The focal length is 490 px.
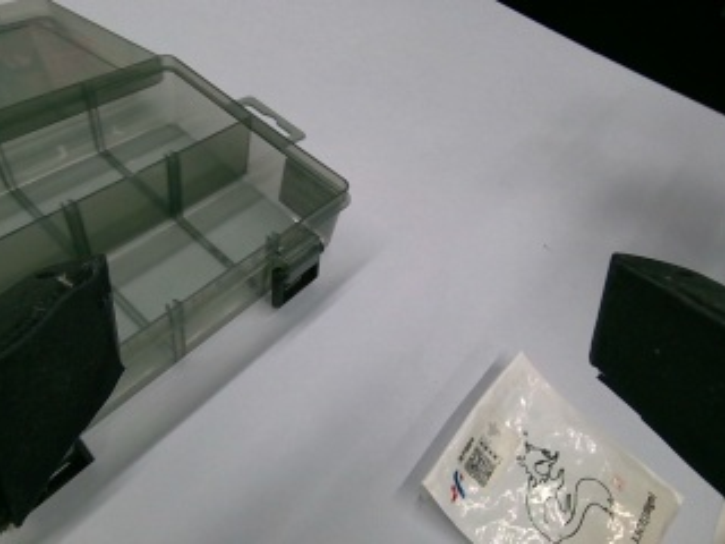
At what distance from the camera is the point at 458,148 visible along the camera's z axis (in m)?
0.332

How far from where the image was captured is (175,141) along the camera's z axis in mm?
271

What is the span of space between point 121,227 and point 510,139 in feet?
0.873

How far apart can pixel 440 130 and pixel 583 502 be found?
0.778ft

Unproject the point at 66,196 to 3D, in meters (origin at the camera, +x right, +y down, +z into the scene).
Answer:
(-0.145, -0.037, 0.230)

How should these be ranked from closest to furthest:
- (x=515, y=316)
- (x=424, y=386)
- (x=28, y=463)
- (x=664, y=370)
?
(x=28, y=463) < (x=664, y=370) < (x=424, y=386) < (x=515, y=316)

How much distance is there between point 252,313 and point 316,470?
0.072 metres

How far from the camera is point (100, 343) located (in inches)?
3.01

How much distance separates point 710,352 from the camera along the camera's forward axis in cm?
7.4

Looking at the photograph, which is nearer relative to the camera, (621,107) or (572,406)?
(572,406)

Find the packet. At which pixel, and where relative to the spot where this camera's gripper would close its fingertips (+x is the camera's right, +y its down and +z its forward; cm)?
(544, 465), offset (7.2, 7.6, 9.0)

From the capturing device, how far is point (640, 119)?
0.419 m

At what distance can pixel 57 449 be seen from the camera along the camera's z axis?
0.215 ft

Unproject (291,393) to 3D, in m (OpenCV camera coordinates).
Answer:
(-0.029, 0.049, 0.199)

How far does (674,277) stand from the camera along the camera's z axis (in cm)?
8.3

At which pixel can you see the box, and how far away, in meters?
(71,227), 0.187 meters

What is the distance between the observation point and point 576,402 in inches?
9.16

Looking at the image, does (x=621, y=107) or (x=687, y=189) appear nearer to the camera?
(x=687, y=189)

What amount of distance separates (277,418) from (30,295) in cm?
13.4
